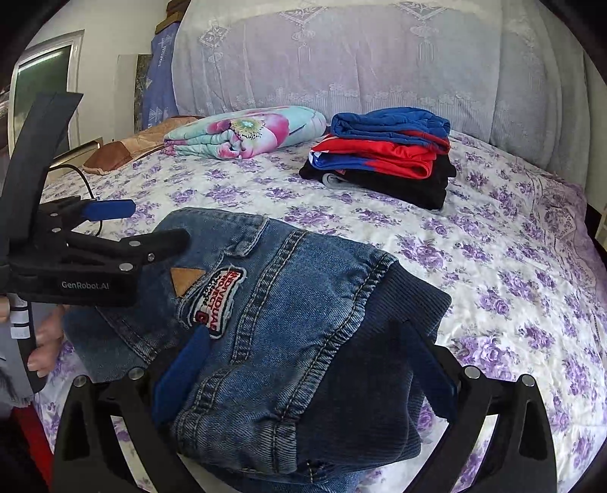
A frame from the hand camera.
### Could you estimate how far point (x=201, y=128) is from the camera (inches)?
approximately 22.6 inches

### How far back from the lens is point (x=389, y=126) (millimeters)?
approximately 353 millimeters

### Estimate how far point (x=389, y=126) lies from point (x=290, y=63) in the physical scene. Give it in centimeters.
approximately 64.6 centimeters

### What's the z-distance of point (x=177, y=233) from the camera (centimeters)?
approximately 13.8 centimeters

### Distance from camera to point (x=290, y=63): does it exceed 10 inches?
yes

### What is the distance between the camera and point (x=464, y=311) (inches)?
approximately 7.3 inches

